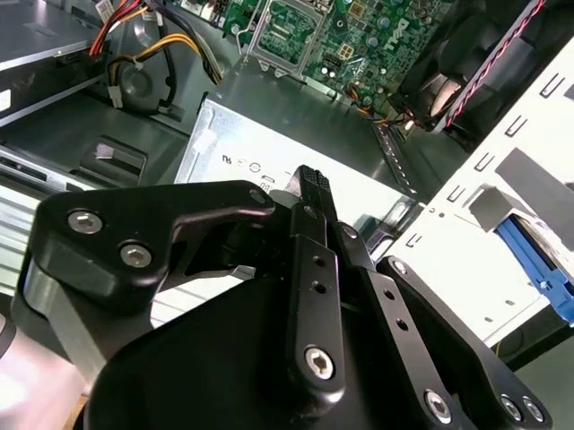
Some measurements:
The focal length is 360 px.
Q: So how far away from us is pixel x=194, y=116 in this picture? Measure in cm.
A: 34.8
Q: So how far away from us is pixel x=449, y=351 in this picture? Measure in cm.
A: 9.5
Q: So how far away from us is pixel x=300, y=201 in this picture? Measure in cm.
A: 13.4
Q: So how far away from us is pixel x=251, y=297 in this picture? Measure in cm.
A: 8.3
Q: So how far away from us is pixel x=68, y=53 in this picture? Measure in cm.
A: 25.3
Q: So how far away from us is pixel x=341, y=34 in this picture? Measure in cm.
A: 29.3
